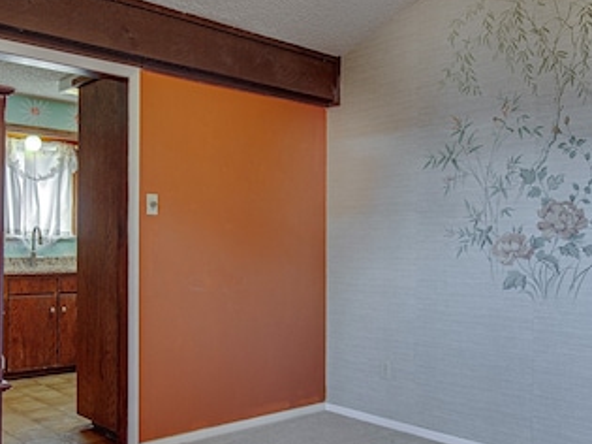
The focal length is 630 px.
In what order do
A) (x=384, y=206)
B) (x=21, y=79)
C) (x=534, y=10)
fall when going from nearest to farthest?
(x=534, y=10)
(x=384, y=206)
(x=21, y=79)

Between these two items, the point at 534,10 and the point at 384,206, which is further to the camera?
the point at 384,206

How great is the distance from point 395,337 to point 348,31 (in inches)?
83.9

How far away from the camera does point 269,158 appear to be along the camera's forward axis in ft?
14.6

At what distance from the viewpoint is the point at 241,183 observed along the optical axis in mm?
4260

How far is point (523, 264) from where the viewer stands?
3.63 m

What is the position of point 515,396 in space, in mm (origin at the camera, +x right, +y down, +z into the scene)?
(1264, 1005, 3590)

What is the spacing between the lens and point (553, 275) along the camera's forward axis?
350cm

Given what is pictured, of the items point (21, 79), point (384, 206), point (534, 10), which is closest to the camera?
point (534, 10)

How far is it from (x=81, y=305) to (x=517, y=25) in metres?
3.24

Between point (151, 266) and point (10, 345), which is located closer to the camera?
point (151, 266)

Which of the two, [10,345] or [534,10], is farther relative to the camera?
[10,345]

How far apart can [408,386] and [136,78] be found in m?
2.59

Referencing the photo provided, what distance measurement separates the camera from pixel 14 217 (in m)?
6.26

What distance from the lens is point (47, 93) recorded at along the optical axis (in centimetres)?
604

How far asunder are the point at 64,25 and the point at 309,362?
2.75 meters

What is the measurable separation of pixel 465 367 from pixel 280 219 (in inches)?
63.1

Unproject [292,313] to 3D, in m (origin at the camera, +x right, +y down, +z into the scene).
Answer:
(-0.03, 0.67, 4.52)

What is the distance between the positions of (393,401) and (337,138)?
196cm

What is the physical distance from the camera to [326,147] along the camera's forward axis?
484cm

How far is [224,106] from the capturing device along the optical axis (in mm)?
4183

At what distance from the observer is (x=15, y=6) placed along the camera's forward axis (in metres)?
3.17

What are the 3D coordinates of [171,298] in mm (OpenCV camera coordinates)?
(-770, 475, 3846)
